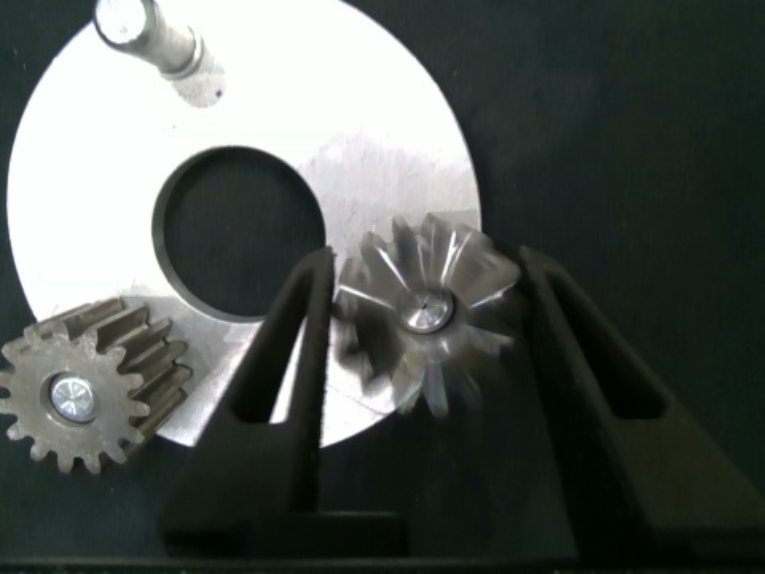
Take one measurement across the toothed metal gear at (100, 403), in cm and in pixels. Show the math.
Physical span ≈ 4.1 cm
Edge pixels: (65, 313), (123, 463)
Span in the image = √((123 − 65)² + (463 − 313)²) = 161 px
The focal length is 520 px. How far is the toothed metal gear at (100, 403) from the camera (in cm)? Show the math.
Distance from the camera = focal length × physical span / span in the image = 520 × 4.1 / 161 = 13.2 cm
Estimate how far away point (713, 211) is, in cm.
14.5
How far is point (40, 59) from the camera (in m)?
0.148
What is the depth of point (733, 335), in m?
0.151
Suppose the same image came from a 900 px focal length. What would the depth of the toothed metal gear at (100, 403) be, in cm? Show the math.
Distance from the camera = focal length × physical span / span in the image = 900 × 4.1 / 161 = 22.9 cm
